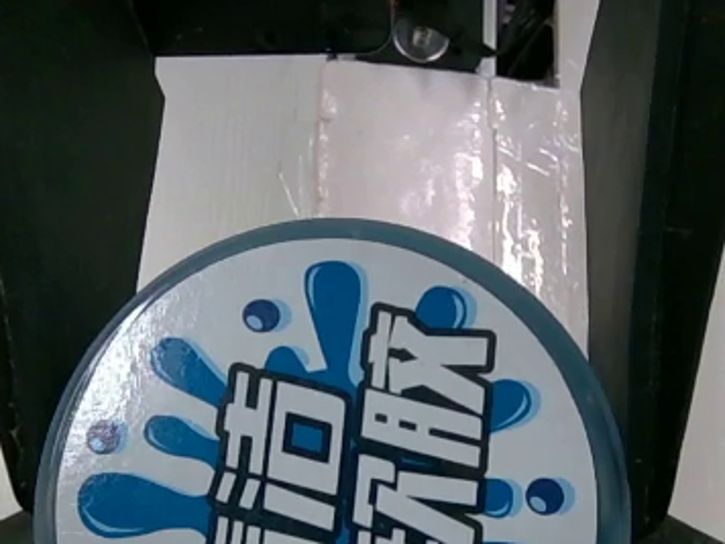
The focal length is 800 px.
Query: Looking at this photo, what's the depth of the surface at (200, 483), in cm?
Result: 8.3 centimeters
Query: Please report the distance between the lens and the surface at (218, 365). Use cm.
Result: 8.6 centimeters
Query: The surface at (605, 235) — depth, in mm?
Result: 100 millimeters
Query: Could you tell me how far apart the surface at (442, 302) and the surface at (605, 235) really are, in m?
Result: 0.026 meters
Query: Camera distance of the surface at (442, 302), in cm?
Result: 8.7 centimeters
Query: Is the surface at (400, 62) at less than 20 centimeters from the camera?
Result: no
